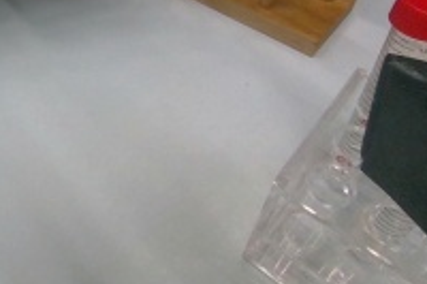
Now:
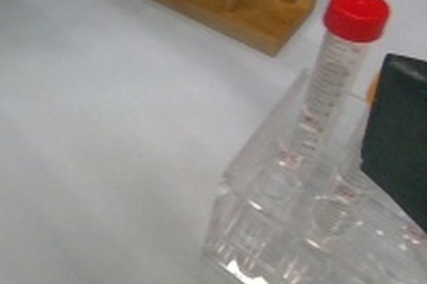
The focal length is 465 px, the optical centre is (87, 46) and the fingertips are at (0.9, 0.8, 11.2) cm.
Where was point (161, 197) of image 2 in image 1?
[197, 197]
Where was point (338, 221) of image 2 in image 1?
[392, 229]
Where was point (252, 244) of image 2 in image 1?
[297, 249]
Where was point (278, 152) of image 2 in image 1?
[333, 156]
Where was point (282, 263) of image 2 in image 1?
[324, 270]
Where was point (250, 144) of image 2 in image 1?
[304, 146]
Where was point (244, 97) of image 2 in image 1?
[281, 97]
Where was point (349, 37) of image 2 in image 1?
[419, 36]
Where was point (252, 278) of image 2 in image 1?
out of view
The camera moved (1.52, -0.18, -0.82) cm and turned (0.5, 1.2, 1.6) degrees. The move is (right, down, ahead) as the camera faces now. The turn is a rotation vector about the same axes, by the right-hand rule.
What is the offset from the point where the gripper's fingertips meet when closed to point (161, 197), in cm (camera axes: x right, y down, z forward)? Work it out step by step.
Match in image 1: (197, 197)
Lens distortion: small
With the camera's turn undone = (197, 197) rotated by (-0.5, -1.2, -1.6) degrees = (191, 198)
Disparity in x = 191 - 161 = 30 px
Pixels from centre = 191 - 87 = 104 px
Depth = (focal length · move right - pixels from centre · move ahead) / disparity = (465 · 1.52 - 104 · (-0.82)) / 30 = (706.8 - (-85.28)) / 30 = 792.08 / 30 = 26.4 cm
Right of the camera = (x - centre x) · depth / focal length = (161 - 87) · 26.4 / 465 = 4.2 cm
Down from the camera = (y - centre y) · depth / focal length = (197 - 46) · 26.4 / 465 = 8.6 cm
From the fingertips = (right, down, depth) - fingertips = (4.2, 8.6, 26.4) - (0.9, 0.8, 11.2) = (3.3, 7.8, 15.2) cm
Would the fingertips close on that exact spot? no
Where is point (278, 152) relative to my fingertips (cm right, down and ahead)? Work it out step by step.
Match in image 1: (333, 156)
Lens distortion: small
With the camera's turn undone = (333, 156) rotated by (-0.5, -1.2, -1.6) degrees = (324, 152)
Disparity in x = 324 - 278 = 46 px
Pixels from centre = 324 - 87 = 237 px
Depth = (focal length · move right - pixels from centre · move ahead) / disparity = (465 · 1.52 - 237 · (-0.82)) / 46 = (706.8 - (-194.34)) / 46 = 901.14 / 46 = 19.6 cm
Right of the camera = (x - centre x) · depth / focal length = (278 - 87) · 19.6 / 465 = 8.1 cm
Down from the camera = (y - centre y) · depth / focal length = (152 - 46) · 19.6 / 465 = 4.5 cm
From the fingertips = (right, down, depth) - fingertips = (8.1, 4.5, 19.6) - (0.9, 0.8, 11.2) = (7.2, 3.7, 8.4) cm
Would the fingertips close on that exact spot? no
